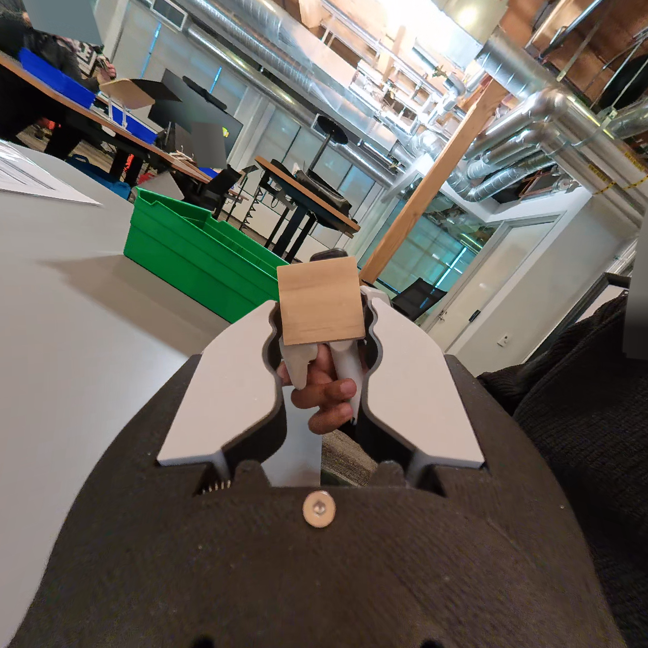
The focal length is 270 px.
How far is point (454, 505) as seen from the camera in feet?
0.164

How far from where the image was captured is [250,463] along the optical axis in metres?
0.060

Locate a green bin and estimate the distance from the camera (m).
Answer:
(196, 245), 0.392 m

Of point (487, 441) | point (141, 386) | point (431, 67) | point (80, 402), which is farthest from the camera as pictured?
point (431, 67)

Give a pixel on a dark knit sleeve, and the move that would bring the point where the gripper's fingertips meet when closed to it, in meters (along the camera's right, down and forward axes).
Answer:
(578, 403), offset (0.237, 0.083, 0.108)

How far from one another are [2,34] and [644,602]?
3334 millimetres

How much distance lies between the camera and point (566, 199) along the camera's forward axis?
9.064 ft

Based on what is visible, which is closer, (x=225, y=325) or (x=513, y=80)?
(x=225, y=325)

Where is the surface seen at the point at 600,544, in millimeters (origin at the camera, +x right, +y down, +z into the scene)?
(191, 152, 188)

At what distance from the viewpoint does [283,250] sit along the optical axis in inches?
71.77

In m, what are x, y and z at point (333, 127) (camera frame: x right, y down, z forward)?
(0.105, -2.077, 2.877)

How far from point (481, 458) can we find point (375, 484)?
26mm

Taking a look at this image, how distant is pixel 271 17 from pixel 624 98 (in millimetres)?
4151

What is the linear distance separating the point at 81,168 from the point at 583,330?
3364 millimetres

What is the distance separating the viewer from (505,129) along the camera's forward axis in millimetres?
2297

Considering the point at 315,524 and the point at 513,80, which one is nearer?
the point at 315,524

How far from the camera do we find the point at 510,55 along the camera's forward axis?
1998mm

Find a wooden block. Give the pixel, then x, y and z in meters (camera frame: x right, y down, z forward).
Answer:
(320,301), at (-0.001, -0.010, 0.126)

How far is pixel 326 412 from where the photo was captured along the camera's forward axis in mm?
230

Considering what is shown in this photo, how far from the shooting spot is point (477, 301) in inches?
134.85
